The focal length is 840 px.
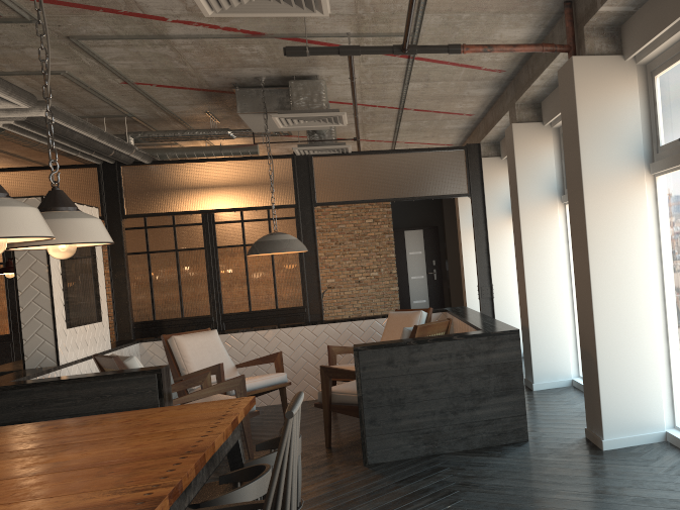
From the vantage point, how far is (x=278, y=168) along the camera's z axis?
33.9 ft

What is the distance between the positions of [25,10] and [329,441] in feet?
11.6

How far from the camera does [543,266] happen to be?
8.22 meters

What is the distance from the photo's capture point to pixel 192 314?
37.4ft

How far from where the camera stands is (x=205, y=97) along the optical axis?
8788 millimetres

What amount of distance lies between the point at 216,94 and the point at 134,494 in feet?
20.9

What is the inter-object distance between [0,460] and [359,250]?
38.0 ft

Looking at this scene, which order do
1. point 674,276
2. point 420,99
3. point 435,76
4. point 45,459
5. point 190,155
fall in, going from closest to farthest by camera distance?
point 45,459, point 674,276, point 435,76, point 420,99, point 190,155

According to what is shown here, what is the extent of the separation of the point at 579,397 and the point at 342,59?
3.61m

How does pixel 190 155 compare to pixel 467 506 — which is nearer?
pixel 467 506

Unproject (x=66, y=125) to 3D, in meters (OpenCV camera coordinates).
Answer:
(-2.06, -1.03, 7.77)

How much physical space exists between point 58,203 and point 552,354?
5530 mm

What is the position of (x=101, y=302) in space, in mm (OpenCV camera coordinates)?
(-1988, 424, 8511)

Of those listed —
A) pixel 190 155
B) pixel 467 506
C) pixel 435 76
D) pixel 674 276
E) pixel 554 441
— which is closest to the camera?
pixel 467 506

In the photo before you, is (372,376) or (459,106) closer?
(372,376)

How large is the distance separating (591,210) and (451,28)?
1871mm

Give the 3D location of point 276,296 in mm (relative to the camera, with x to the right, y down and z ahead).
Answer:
(-731, 522, 11363)

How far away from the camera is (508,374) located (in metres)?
6.04

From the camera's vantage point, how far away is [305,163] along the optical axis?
10323 mm

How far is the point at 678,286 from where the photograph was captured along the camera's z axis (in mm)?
5198

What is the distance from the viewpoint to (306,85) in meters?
7.88

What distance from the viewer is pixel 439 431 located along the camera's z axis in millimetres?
6056

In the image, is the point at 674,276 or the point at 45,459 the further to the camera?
the point at 674,276
